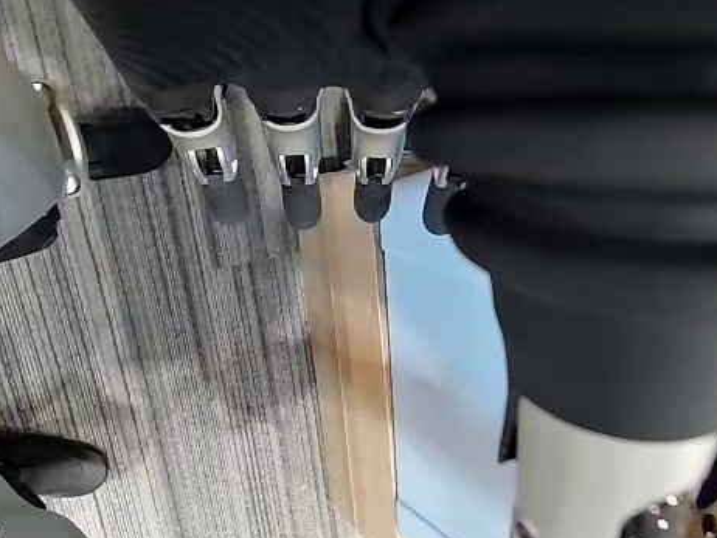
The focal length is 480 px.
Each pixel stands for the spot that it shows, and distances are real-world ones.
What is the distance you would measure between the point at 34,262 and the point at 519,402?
1.843 ft

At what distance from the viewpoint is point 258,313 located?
24.70 inches

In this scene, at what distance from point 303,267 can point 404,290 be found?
8.63 inches

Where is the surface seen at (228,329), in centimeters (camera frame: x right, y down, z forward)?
(-16.6, 7.8, 60.7)

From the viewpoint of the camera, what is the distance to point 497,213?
6.6 cm

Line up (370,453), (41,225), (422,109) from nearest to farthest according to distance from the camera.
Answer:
(422,109) → (41,225) → (370,453)

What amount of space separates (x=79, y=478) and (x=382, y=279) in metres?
0.41

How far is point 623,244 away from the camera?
0.183 feet

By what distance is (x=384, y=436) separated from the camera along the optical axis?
1.762ft

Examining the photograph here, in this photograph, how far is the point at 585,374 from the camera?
65 millimetres

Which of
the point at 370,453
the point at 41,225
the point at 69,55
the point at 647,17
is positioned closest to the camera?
the point at 647,17

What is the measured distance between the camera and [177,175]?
1.851 ft

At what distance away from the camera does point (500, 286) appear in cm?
7.1

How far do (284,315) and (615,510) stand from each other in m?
0.59

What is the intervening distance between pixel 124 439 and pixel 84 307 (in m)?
0.17

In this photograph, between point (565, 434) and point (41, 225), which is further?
point (41, 225)

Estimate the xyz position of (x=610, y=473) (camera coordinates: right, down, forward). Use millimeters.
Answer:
(36, 29, 69)

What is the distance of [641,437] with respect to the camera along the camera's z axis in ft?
0.21

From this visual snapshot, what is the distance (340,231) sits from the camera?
55.8cm

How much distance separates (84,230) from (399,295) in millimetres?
347

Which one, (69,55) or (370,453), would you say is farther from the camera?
(370,453)

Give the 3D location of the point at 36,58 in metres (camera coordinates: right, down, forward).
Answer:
(-0.319, -0.208, 0.489)

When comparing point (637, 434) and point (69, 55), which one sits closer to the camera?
point (637, 434)
